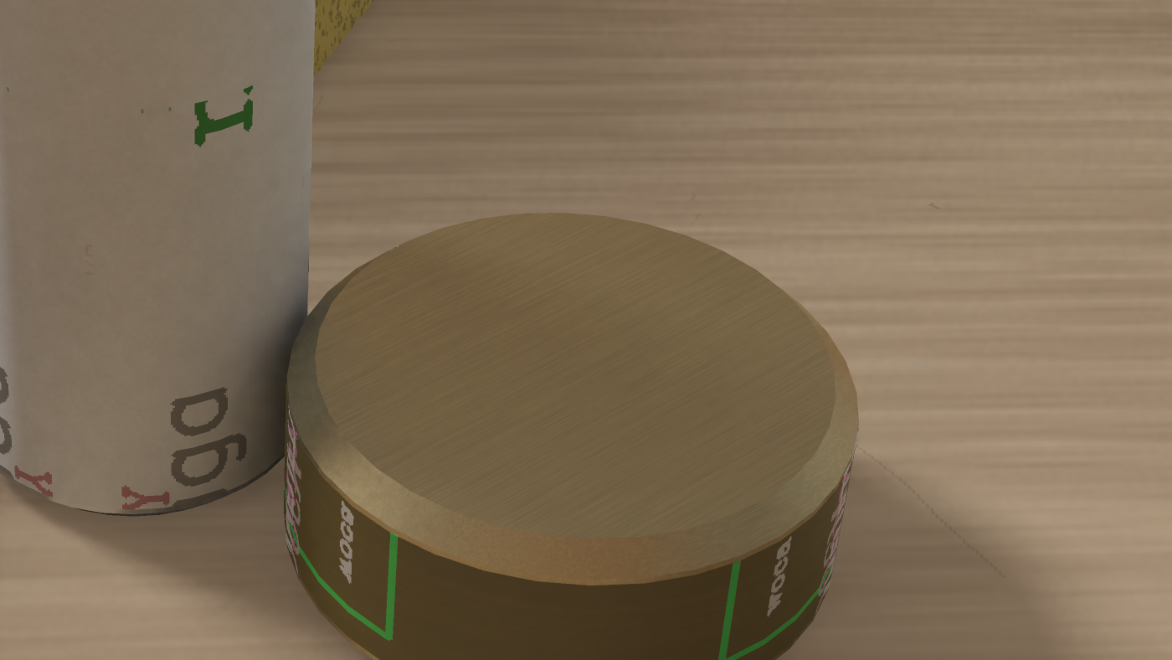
The can at (565,448) — depth? A rough figure will do. Write numbers in words.
Three hundred ninety-five millimetres.
Pixel (765,574) — depth? A rough figure will do. Write numbers in words.
Three hundred ninety-two millimetres.
Pixel (357,316) — depth? A rough figure will do. Write numbers in words.
Four hundred fifteen millimetres.
Pixel (53,141) — depth? A rough figure will do. Write numbers in words.
Three hundred eighty-two millimetres.
Pixel (794,410) — depth? A rough figure will do. Write numbers in words.
Four hundred six millimetres.
Pixel (310,292) — depth? A rough figure will do. Write numbers in words.
Four hundred seventy-seven millimetres.
How far into the scene is pixel (360,566), counting from the camera? A rough figure will do. Write numbers in words.
Three hundred ninety-four millimetres.
